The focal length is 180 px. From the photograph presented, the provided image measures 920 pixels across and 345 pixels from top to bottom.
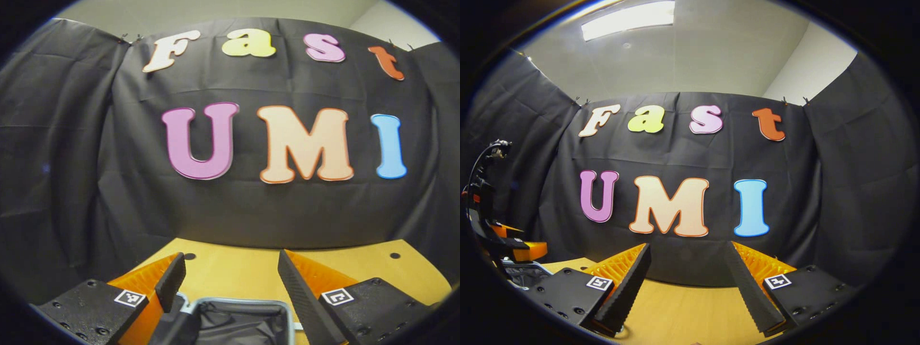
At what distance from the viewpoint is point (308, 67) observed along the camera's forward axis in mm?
532

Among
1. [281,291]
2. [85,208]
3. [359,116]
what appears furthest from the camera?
[85,208]

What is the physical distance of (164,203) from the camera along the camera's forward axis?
74.4 cm

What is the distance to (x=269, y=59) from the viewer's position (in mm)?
557

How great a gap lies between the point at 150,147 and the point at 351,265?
0.955 metres

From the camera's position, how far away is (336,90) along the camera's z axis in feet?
1.699

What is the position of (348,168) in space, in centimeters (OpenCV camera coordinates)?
(41.7, -1.7, 54.0)

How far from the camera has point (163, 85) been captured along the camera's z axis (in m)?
0.663

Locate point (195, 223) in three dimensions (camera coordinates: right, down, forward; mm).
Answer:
(-145, 245, 727)

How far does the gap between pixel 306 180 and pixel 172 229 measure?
24.68 inches

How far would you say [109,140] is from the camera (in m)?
0.739

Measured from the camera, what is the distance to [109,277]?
26.04 inches

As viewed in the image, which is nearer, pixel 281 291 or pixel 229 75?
pixel 281 291

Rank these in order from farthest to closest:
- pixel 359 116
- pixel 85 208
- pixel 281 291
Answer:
1. pixel 85 208
2. pixel 359 116
3. pixel 281 291

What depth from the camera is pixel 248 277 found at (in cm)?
49.1

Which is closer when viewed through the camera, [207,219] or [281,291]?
[281,291]

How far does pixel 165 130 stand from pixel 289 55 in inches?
23.88

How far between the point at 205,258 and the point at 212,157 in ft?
1.424

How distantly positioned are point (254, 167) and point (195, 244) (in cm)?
45.4

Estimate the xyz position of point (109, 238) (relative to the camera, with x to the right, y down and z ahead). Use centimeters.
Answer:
(-63.5, 38.7, 73.6)

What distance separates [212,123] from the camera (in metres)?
0.621

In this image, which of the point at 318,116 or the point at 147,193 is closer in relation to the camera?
the point at 318,116

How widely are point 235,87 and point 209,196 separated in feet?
1.565
